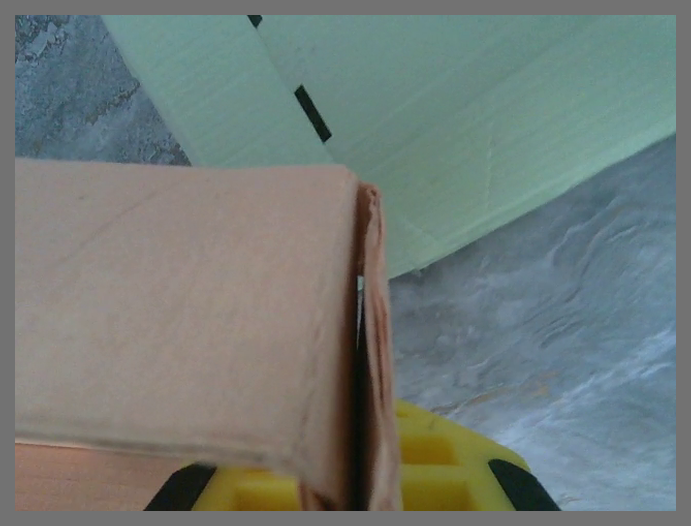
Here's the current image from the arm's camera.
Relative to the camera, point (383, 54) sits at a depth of 121 mm.
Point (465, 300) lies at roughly 152 mm from the camera.
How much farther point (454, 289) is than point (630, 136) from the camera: 43 mm.
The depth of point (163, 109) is 141 mm.
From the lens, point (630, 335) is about 134 mm away.
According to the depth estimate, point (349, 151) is 132 mm from the camera.
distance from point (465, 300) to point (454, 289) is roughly 6 mm
